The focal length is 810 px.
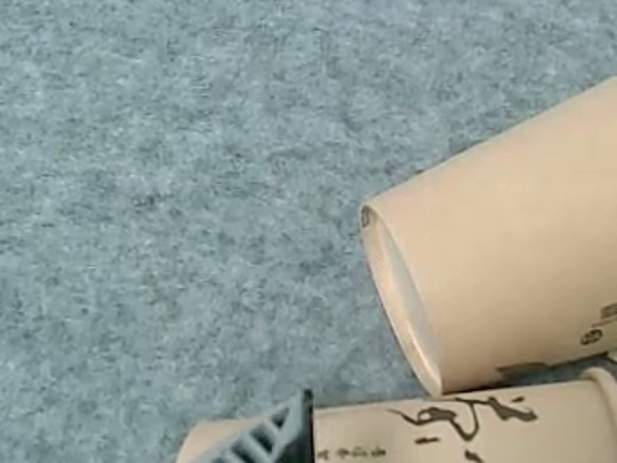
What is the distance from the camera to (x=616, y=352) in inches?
8.30

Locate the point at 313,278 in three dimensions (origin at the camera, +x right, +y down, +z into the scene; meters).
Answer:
(0.001, 0.013, 0.225)

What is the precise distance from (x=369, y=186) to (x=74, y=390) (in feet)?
0.32

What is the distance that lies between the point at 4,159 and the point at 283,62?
8.8cm

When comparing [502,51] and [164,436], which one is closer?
[164,436]

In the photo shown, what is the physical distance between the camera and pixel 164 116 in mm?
255

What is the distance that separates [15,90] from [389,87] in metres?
0.11

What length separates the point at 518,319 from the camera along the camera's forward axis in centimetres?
17.0

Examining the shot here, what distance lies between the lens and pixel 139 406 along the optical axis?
20.5cm

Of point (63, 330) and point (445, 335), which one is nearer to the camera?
point (445, 335)

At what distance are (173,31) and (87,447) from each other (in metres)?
0.14

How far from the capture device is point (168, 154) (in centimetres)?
24.8

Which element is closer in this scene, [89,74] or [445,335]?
[445,335]

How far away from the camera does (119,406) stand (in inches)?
8.09

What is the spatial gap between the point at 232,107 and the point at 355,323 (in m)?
0.08

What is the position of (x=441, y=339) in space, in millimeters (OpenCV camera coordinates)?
(28, 23, 170)

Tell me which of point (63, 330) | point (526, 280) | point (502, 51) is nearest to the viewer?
point (526, 280)

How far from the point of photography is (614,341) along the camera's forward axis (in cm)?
18.1

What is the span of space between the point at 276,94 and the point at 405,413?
0.14m

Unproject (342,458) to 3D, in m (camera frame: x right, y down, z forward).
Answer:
(0.006, 0.040, 0.143)

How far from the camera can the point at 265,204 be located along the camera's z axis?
0.781 ft

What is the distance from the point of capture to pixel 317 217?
236 millimetres

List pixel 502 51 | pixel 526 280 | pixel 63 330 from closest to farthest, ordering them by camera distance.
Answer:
pixel 526 280, pixel 63 330, pixel 502 51
